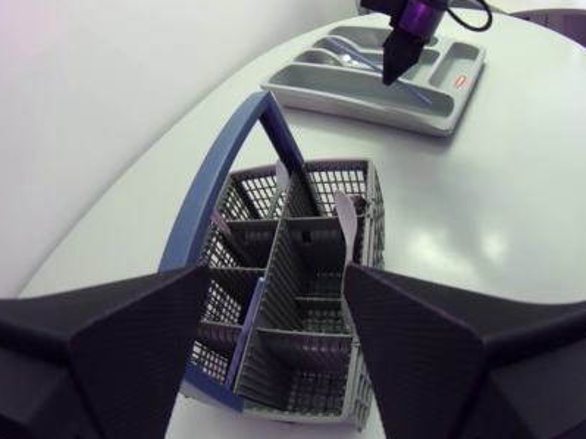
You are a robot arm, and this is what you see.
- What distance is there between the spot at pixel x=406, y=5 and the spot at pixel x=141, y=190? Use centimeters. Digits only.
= 54.6
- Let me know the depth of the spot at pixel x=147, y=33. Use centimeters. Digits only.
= 59.9
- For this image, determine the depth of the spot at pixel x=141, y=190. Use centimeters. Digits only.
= 59.4
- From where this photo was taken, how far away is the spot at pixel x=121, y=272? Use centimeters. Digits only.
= 46.9
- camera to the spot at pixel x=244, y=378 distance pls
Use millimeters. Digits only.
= 211
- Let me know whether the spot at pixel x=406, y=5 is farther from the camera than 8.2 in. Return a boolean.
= True
